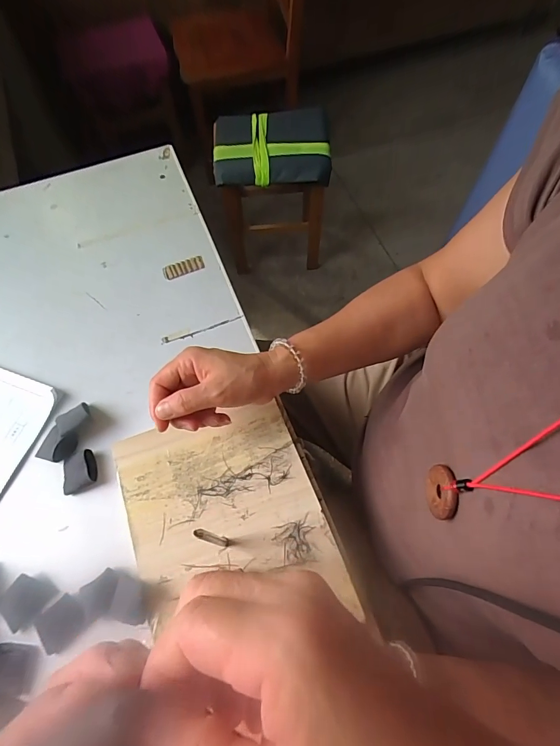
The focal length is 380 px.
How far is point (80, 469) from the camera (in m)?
0.405
